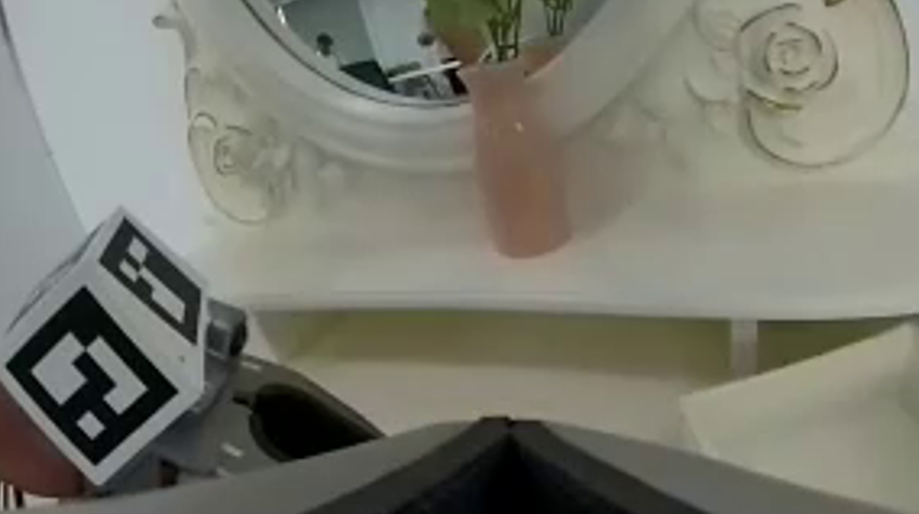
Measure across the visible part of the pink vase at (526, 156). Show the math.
Physical span ≈ 5.3 cm
Endpoints: (477, 164), (557, 152)
Span in the image = √((557 - 477)² + (164 - 152)²) = 81 px
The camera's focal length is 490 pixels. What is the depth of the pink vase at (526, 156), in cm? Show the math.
Distance from the camera = focal length · physical span / span in the image = 490 · 5.3 / 81 = 32.1 cm
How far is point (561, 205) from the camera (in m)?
0.327
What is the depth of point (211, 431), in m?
0.176
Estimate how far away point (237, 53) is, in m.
0.413
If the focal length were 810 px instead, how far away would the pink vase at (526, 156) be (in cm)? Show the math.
Distance from the camera = focal length · physical span / span in the image = 810 · 5.3 / 81 = 53.0 cm
